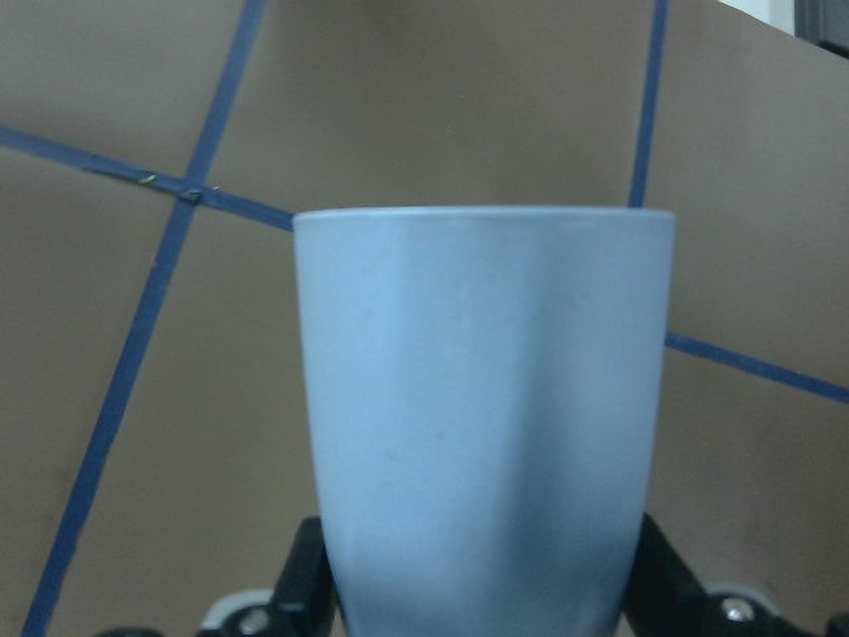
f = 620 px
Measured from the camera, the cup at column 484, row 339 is 10.1 centimeters away.
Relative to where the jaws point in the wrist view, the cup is 6.1 centimeters up.
